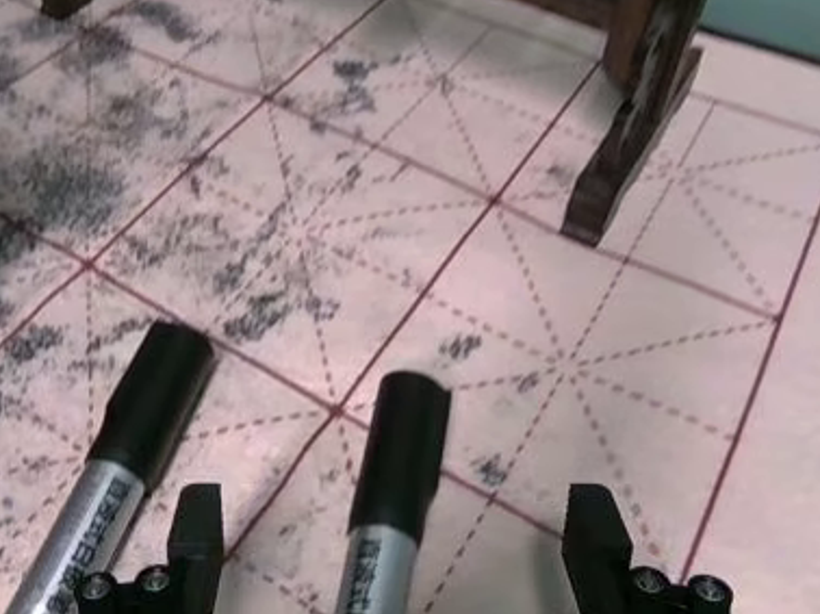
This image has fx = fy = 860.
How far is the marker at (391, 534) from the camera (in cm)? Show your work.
Physical size ≈ 1.7 cm
Endpoints: (349, 525), (419, 540)
Size in the image = √((419 - 349)² + (540 - 525)²) = 72 px
Distance from the camera = focal length · physical size / size in the image = 860 · 1.7 / 72 = 20.3 cm
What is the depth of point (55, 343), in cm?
26.3
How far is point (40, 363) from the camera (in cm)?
25.8
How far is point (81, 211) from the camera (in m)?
0.30
